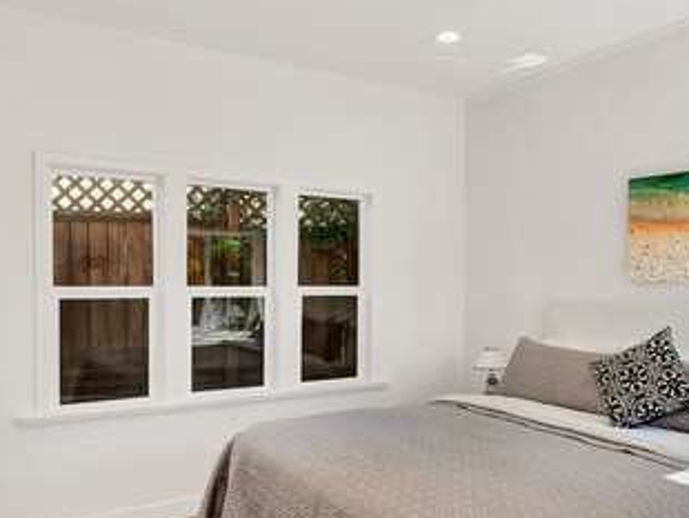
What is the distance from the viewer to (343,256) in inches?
172

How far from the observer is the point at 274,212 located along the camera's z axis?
4049 mm

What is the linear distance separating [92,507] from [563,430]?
240cm

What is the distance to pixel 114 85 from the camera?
139 inches

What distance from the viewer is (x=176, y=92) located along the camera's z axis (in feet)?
12.2

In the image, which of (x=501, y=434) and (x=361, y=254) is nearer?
(x=501, y=434)

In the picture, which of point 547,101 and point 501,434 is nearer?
point 501,434

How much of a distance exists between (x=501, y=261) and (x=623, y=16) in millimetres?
1737

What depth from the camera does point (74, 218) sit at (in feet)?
11.6

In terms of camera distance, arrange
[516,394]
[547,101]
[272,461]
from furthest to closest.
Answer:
[547,101] → [516,394] → [272,461]

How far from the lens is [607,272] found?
12.0 ft

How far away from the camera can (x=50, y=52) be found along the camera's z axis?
11.1ft

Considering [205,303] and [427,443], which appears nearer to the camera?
[427,443]

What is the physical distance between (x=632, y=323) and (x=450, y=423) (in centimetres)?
128

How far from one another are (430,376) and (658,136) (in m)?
2.18

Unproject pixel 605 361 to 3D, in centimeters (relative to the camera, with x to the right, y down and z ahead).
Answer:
(127, 50, 308)

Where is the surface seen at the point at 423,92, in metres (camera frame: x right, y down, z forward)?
(0.56, -1.15, 4.56)

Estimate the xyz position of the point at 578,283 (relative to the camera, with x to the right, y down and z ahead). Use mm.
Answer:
(1408, 149, 3827)

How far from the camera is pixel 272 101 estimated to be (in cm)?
400

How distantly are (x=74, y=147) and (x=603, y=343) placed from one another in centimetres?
299

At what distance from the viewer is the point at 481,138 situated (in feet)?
15.2

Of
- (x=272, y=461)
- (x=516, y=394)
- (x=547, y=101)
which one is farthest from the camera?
(x=547, y=101)

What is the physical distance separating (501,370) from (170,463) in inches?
83.5
